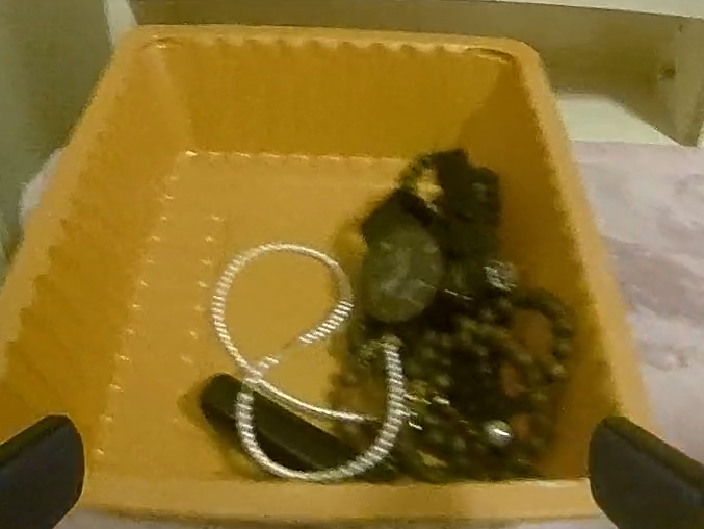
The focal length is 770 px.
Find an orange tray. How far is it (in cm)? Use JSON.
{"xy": [215, 141], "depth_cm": 40.2}
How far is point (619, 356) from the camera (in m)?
0.228
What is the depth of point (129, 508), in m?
0.187
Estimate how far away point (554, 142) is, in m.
0.316
